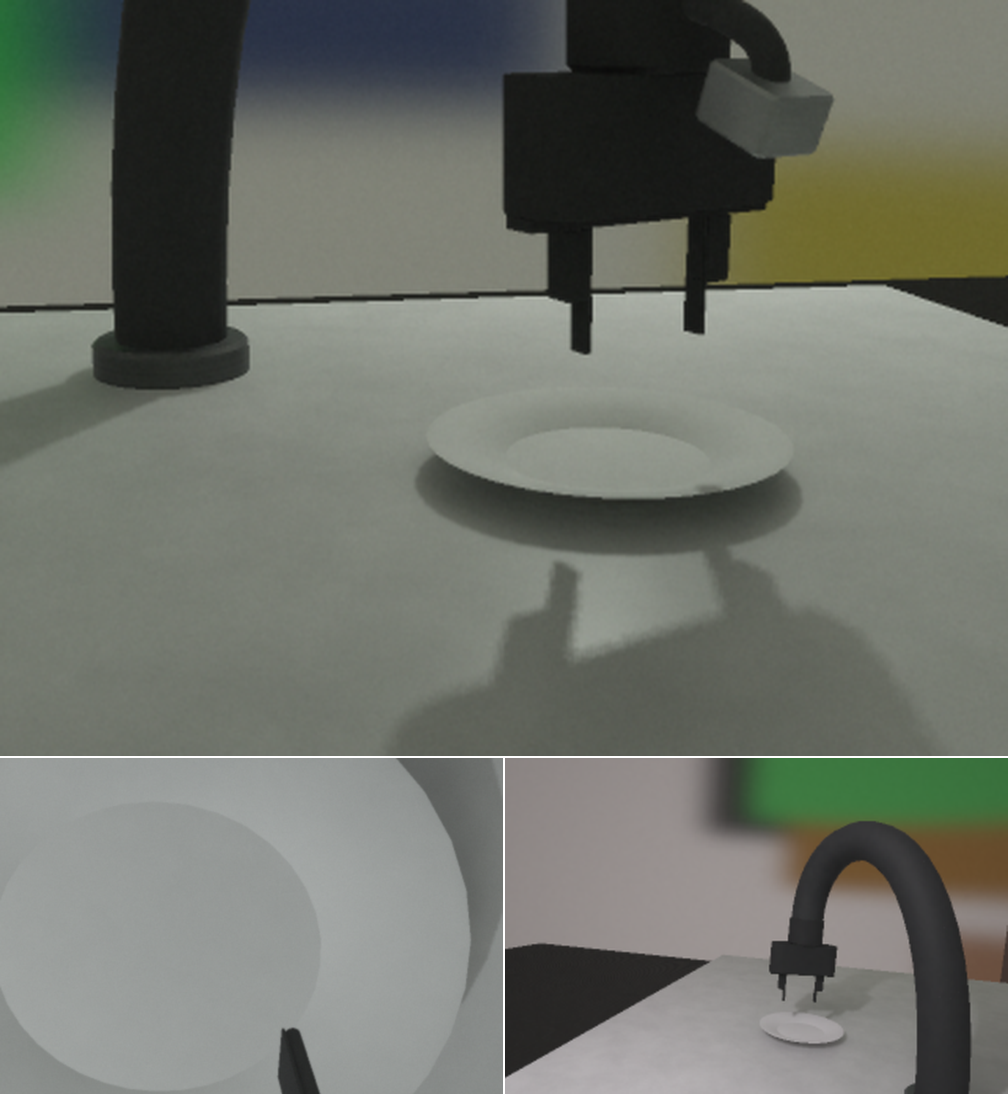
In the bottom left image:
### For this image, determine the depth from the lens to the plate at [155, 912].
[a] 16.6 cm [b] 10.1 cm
[a]

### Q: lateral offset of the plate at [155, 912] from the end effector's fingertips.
right 0.6 cm

